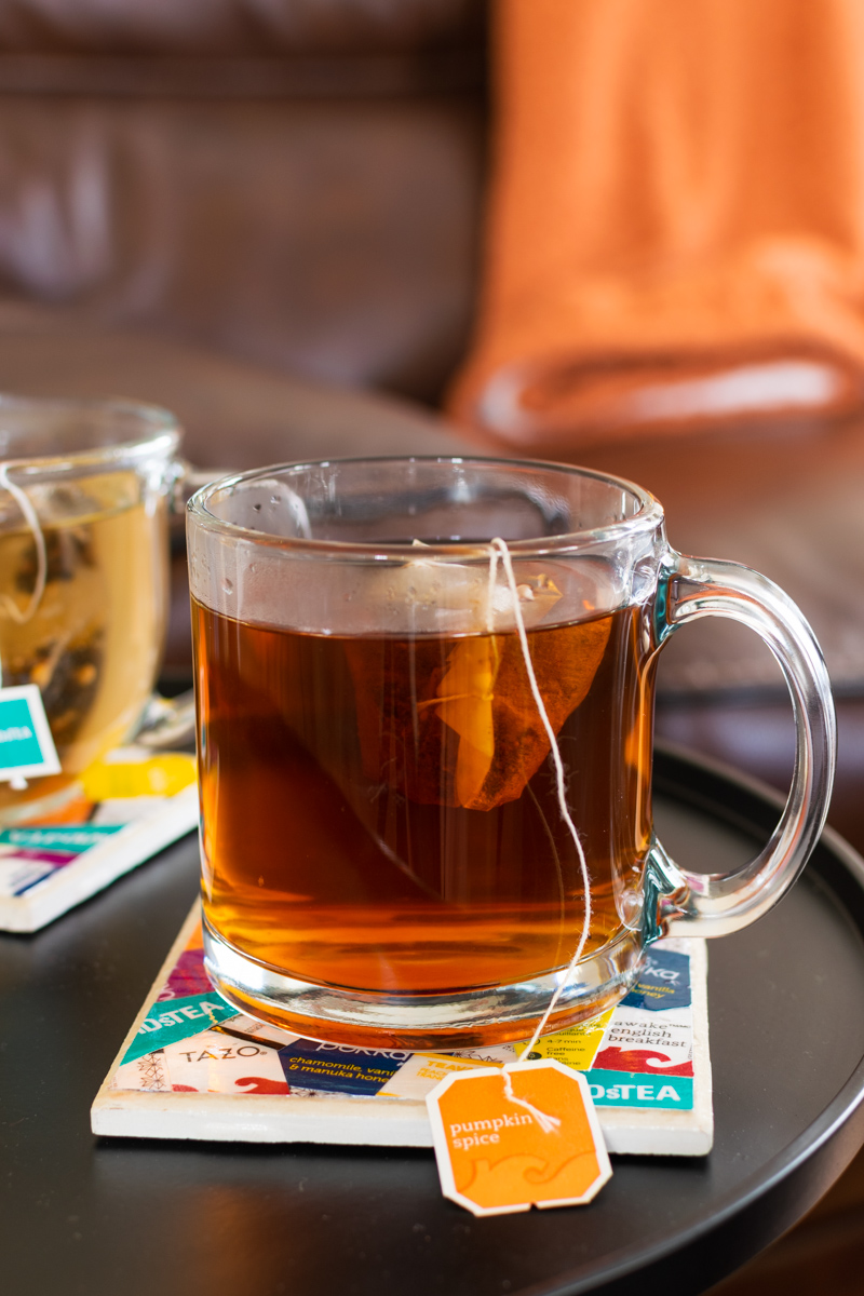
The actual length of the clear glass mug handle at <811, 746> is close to 2.6 inches.
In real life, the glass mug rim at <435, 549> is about 3.2 inches long.
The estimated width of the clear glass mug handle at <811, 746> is 1.5 inches.
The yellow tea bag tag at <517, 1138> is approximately 1.2 inches in width.
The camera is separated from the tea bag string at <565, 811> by 14.1 inches.
